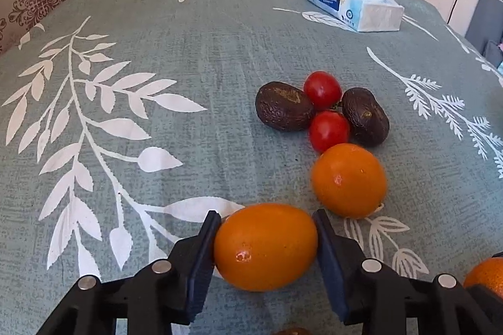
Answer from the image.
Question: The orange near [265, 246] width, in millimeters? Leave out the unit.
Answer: 41

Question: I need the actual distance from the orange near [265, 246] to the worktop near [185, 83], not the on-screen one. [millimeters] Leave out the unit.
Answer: 150

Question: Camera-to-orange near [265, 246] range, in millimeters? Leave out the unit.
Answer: 92

